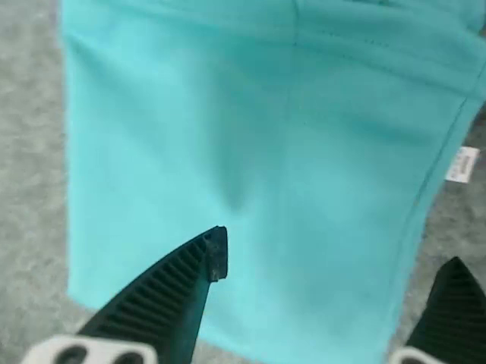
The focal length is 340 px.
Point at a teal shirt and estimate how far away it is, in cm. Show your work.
Location: (266, 136)
Opposite edges: (68, 182), (441, 182)
Size in pixels = 441 - 68 = 373 px
Actual size ≈ 16.9 cm
Depth = focal length · actual size / size in pixels = 340 · 16.9 / 373 = 15.4 cm
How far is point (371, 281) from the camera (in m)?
0.154
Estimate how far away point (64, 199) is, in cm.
16.8
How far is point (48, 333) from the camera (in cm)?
19.6
